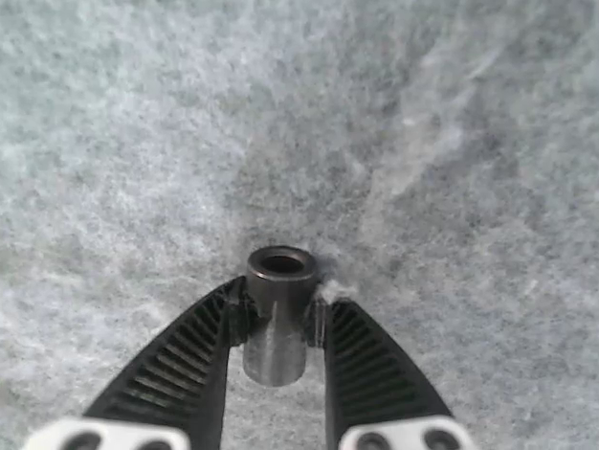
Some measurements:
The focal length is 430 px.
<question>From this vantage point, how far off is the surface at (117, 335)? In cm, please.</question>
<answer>13.1</answer>
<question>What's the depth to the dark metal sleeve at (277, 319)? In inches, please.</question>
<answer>4.3</answer>
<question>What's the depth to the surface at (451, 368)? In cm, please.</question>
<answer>13.1</answer>
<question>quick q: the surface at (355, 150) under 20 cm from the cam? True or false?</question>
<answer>true</answer>
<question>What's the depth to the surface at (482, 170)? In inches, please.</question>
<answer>4.2</answer>
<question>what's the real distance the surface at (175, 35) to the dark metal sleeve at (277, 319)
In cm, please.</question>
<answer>7.1</answer>
